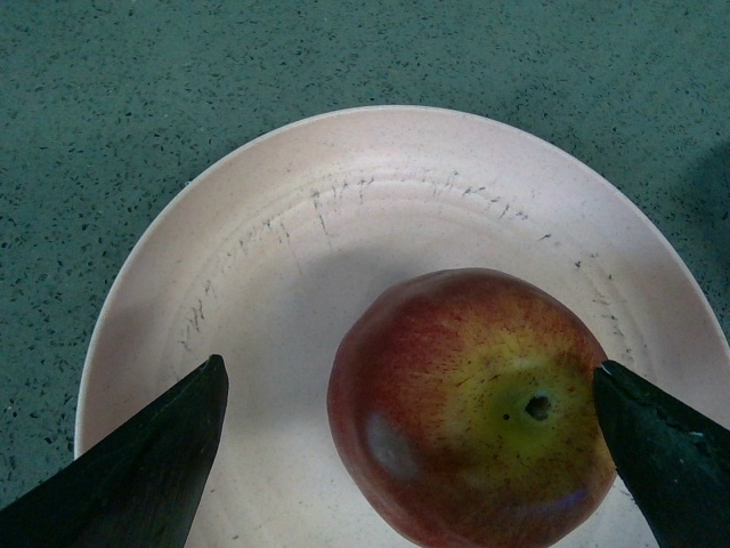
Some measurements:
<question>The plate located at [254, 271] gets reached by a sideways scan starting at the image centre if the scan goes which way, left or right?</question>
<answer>left</answer>
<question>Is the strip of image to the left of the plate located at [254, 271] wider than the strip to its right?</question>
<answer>no</answer>
